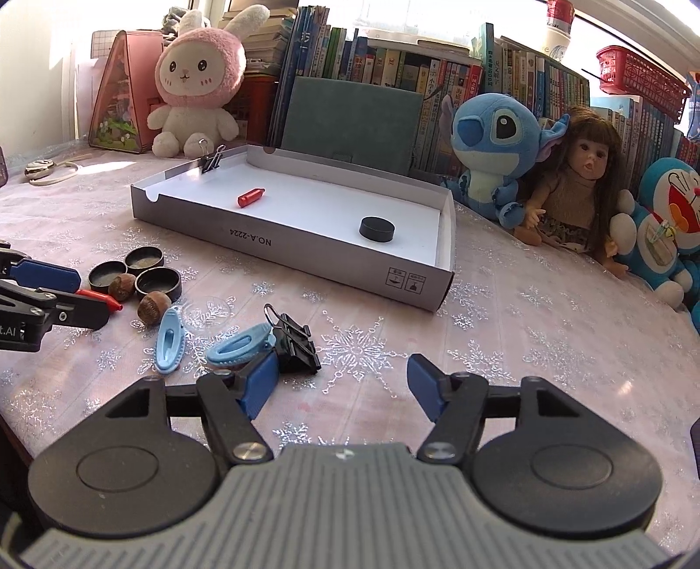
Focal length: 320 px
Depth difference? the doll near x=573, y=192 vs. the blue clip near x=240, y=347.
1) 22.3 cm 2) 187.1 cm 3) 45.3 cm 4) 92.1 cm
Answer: 1)
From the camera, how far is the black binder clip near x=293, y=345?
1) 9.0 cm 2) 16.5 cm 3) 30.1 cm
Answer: 2)
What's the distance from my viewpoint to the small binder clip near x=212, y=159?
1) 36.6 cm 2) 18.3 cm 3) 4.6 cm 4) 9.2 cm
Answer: 1)
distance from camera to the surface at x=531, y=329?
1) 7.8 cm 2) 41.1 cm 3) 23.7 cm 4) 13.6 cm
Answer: 3)
